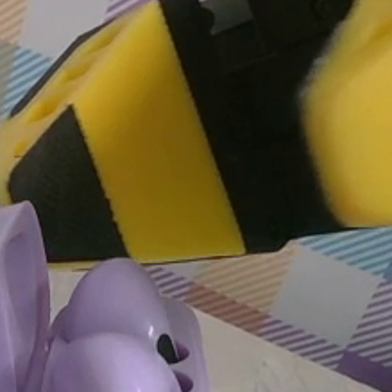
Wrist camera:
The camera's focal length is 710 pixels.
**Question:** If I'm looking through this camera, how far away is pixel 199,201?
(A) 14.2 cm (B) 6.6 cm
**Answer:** A

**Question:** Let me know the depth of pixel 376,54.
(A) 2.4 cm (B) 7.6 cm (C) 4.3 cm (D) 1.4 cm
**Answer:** B

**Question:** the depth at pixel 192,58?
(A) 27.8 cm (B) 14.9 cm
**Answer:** B

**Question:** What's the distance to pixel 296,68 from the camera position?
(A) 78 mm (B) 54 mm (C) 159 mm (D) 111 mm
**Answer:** C

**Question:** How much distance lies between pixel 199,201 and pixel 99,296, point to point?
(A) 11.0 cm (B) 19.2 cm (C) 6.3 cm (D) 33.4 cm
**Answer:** C

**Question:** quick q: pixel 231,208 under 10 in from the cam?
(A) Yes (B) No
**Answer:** A

